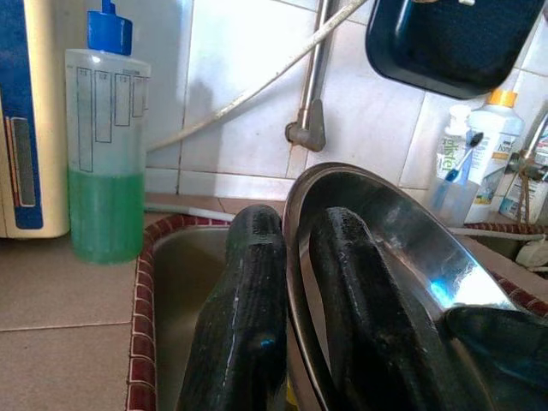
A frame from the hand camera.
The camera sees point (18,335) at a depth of 9 in.
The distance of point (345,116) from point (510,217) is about 17 in.
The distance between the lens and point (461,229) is 22 in.
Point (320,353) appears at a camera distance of 3 in.
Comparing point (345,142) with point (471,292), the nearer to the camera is point (471,292).
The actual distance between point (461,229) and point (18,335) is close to 23 in.
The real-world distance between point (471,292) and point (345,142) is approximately 15 in.
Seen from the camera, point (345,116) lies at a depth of 21 in.
